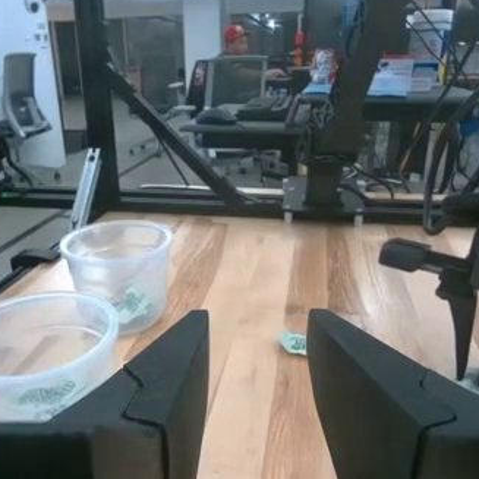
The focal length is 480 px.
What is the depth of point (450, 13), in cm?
141.8
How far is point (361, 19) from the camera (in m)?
0.539
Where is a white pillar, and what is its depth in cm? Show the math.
Location: (204, 8)
Edge pixels: (183, 32), (222, 30)
Span in pixels = sqrt((222 - 183)^2 + (32 - 30)^2) = 39 px
Actual span ≈ 32.3 cm
Distance from the camera = focal length * actual span / span in pixels = 480 * 32.3 / 39 = 397.5 cm
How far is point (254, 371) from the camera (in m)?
0.399
